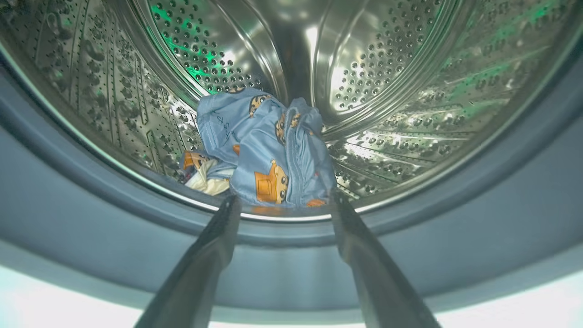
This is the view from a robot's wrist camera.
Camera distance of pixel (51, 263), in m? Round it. The camera is 0.11m from pixel (51, 263).
